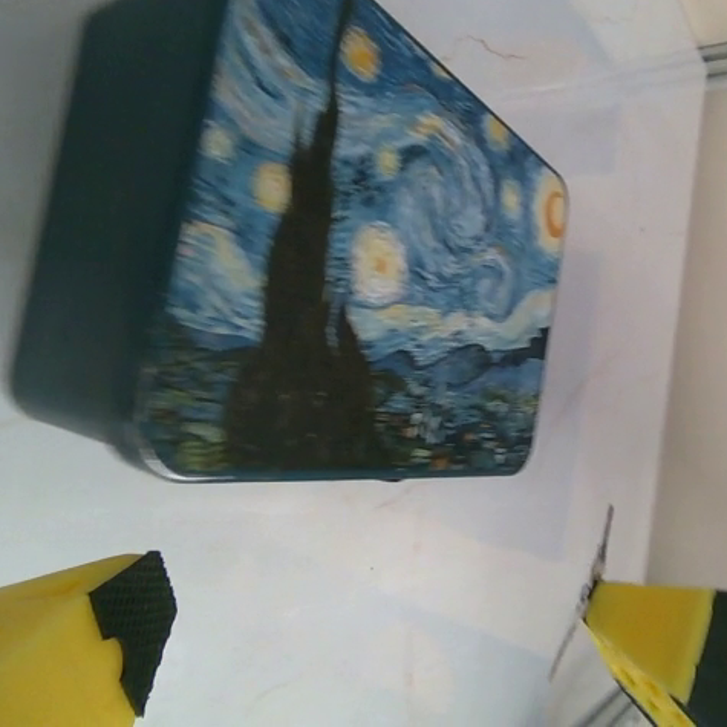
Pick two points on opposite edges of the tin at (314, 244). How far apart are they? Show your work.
Physical size ~ 18.3 cm
Opposite edges: (47, 202), (557, 283)
Size in the image = sqrt((557 - 47)**2 + (283 - 202)**2) = 516 px
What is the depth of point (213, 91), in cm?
12.5
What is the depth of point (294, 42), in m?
0.140
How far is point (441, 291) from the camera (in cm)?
19.5
